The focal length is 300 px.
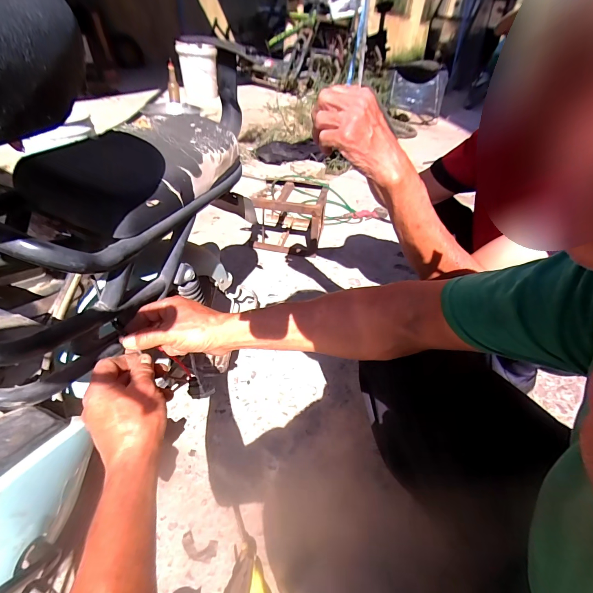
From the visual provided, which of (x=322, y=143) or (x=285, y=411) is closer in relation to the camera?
(x=322, y=143)

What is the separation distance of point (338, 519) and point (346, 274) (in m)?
0.80

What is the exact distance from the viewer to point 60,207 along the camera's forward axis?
1.104 ft

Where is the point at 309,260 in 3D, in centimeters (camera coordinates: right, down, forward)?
(5.2, -14.8, 123.7)

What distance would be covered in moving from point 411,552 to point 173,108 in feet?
8.39

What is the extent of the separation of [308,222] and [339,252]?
23.3cm

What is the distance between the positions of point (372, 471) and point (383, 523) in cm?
8.7

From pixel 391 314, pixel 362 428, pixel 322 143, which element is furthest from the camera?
pixel 362 428

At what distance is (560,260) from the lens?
0.781 feet

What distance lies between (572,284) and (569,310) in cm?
2.0

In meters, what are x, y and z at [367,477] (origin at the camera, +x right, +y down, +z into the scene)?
(0.145, 0.370, 0.620)

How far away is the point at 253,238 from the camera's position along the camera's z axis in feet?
4.43

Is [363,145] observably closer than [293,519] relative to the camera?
Yes

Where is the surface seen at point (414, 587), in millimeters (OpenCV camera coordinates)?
(197, 486, 508)

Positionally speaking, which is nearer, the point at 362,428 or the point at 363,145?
the point at 363,145

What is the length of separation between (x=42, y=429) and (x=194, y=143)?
0.41 m

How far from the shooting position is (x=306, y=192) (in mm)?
1689

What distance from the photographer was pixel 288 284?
110.5cm

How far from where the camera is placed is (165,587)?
1.589ft

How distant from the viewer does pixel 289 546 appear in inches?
21.03

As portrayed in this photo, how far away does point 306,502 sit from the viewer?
58.5cm

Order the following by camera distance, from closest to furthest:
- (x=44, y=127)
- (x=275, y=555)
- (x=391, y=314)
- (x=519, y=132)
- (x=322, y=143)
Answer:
1. (x=44, y=127)
2. (x=391, y=314)
3. (x=322, y=143)
4. (x=519, y=132)
5. (x=275, y=555)

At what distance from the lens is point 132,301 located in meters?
0.38
